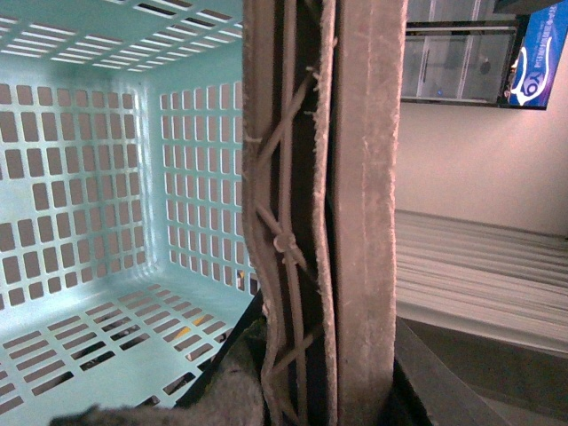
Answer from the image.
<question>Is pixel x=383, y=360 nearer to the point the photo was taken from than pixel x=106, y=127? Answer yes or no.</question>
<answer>Yes</answer>
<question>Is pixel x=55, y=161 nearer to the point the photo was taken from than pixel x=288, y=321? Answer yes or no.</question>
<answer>No</answer>
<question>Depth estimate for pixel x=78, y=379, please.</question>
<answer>About 25 cm</answer>
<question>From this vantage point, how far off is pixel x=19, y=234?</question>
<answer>About 28 cm</answer>
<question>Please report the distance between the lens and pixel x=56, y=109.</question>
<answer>About 28 cm</answer>
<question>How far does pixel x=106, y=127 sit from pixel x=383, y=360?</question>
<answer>About 33 cm</answer>
